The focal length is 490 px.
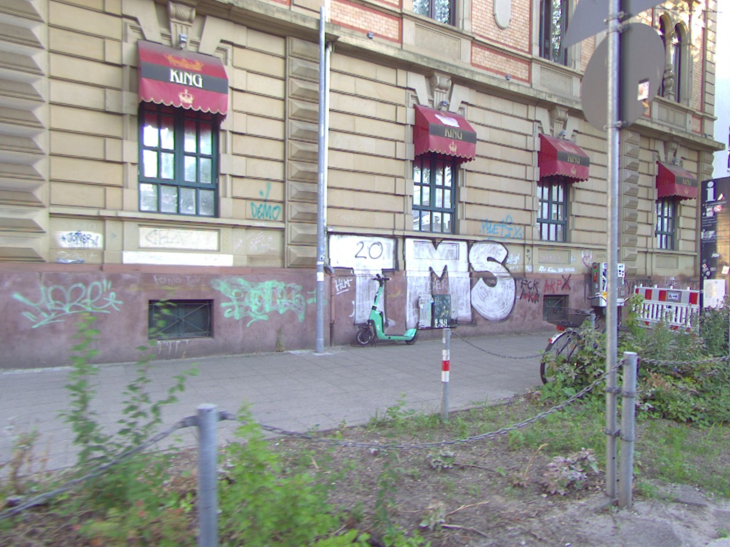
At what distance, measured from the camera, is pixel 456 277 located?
9.86 m

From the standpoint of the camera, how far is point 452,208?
32.8 ft

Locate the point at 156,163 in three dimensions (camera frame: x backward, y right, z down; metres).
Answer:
(-7.12, -3.03, -1.53)

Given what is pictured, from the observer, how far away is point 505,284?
10561mm

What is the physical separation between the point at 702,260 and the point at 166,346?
8.04 metres

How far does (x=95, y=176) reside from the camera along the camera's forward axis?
6590 millimetres

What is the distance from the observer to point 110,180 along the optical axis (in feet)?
22.1

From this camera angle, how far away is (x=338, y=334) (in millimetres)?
8469

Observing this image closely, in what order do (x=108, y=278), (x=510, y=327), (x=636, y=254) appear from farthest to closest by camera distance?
1. (x=636, y=254)
2. (x=510, y=327)
3. (x=108, y=278)

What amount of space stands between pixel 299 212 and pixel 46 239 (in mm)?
3535

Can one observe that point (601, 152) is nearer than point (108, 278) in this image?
Yes

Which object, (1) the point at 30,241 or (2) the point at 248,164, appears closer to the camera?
(1) the point at 30,241

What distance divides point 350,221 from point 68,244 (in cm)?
432

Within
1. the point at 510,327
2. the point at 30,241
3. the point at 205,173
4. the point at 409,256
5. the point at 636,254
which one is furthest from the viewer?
the point at 636,254

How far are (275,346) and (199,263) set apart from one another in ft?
5.58

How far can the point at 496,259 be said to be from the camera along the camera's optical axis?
10561 millimetres

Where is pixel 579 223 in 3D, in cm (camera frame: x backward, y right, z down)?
(-1202, 527, -116)

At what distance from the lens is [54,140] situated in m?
6.39

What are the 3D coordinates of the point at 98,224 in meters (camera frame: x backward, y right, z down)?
(-6.67, -3.64, -0.64)

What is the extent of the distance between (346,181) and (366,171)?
1.65 ft

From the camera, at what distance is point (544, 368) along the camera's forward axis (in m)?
5.54

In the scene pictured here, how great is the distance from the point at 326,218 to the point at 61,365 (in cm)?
441

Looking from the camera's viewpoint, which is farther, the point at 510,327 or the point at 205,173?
the point at 510,327
